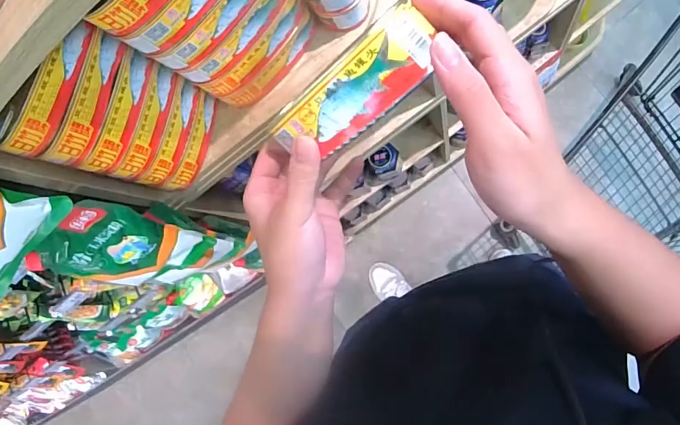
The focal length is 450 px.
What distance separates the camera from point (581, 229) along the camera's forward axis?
0.764 ft

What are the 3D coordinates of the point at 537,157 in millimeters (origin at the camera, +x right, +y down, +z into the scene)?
(101, -27, 214)

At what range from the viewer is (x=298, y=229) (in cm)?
31.7

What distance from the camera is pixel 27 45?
20.9 cm

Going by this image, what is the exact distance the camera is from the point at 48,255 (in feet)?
1.348

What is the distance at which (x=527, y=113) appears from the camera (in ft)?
0.694

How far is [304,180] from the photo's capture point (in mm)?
305

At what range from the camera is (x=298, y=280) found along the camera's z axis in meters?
0.328

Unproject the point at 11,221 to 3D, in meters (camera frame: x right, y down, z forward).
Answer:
(-0.258, 0.012, 0.289)

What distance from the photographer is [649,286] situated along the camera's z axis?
0.243 meters

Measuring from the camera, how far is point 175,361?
176.8 cm
